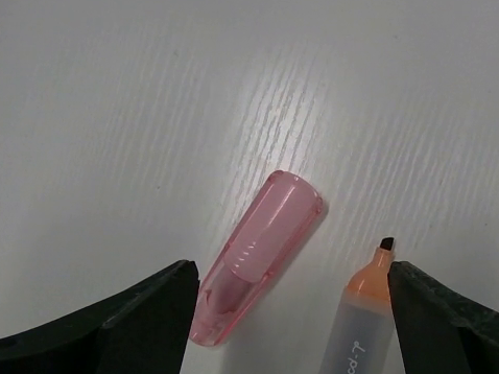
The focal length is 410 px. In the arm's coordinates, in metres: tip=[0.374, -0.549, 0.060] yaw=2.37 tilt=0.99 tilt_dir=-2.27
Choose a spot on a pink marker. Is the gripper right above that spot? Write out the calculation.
Pink marker: pixel (275, 226)
Where the gripper would land: (301, 268)
Offset right in the image ≈ -0.010 m
Offset up in the image ≈ 0.018 m
Image right, in the arm's axes = (cos(yaw), sin(yaw)) = (cos(2.37), sin(2.37)) = (-0.717, 0.697)
Image up, in the arm's axes = (-sin(yaw), cos(yaw)) = (-0.697, -0.717)
Move = offset right * image right + offset up * image up = -0.010 * (-0.717, 0.697) + 0.018 * (-0.697, -0.717) = (-0.005, -0.020) m
Target = tip + move = (0.374, -0.549) + (-0.005, -0.020) = (0.369, -0.569) m
Length of the move = sqrt((-0.005)^2 + (-0.020)^2) = 0.021 m
Lined up (within 0.02 m)? 0.021 >= 0.02, so no
